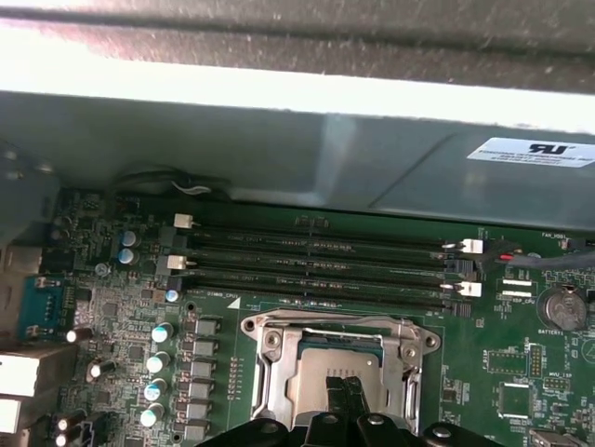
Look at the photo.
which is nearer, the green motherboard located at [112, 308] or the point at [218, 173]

point at [218, 173]

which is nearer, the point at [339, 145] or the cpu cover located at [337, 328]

point at [339, 145]

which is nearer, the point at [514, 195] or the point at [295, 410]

point at [514, 195]

